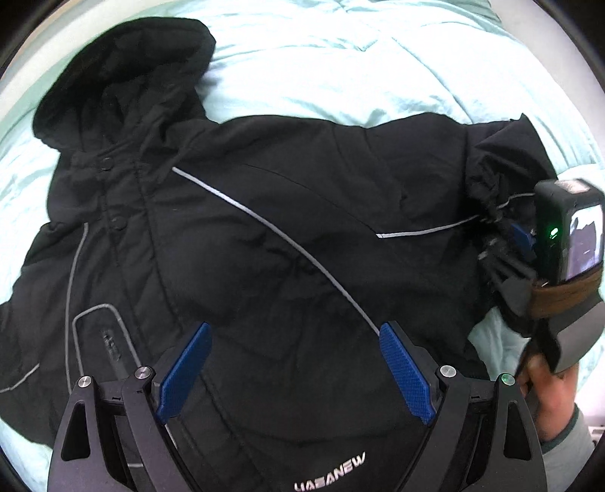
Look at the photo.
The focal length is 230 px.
From point (433, 371), how far is the black jacket near (284, 227)? Roughly is fine. Tell me briefly. -> Around 0.15 m.
the depth at point (455, 310)? Roughly is fine. Tell me briefly. -> 0.18 m, roughly.
Please estimate how far point (289, 143) lies from point (362, 171). Roughly is fine. Tell me briefly. -> ~0.08 m
What's the depth of the black jacket near (284, 227) in this frame? Roughly is fine. Tell me briefly. -> Maybe 0.19 m.
Which one is farther, camera-wise: point (456, 333) or point (454, 87)? Answer in a sentence. -> I'd go with point (454, 87).
